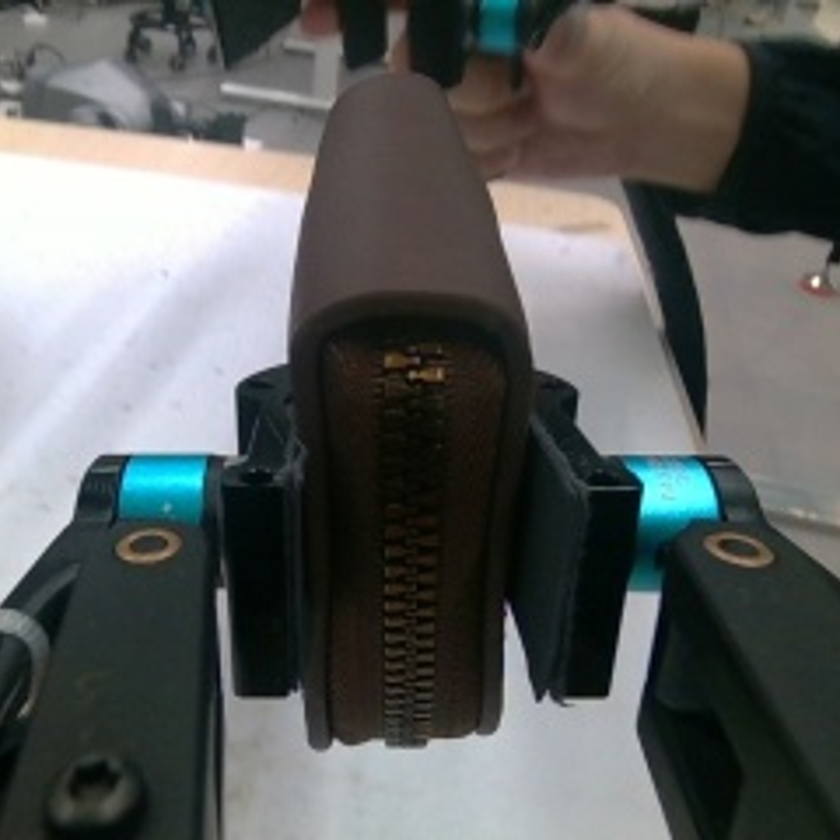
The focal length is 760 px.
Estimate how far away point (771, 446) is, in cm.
144.2
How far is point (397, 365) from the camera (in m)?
0.082
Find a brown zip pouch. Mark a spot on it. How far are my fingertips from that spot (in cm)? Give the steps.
Where the fingertips would meet: at (397, 470), depth ≈ 11.4 cm
Brown zip pouch: at (411, 362), depth ≈ 8.2 cm
Ahead = object depth − fingertip depth = 8.2 − 11.4 = -3.2 cm
Right of the fingertips ≈ -0.1 cm
Down from the fingertips ≈ -1.4 cm
Total distance = √(ahead² + right² + down²) = √((-3.2)² + (-0.1)² + (-1.4)²) = 3.5 cm
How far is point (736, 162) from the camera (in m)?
0.309
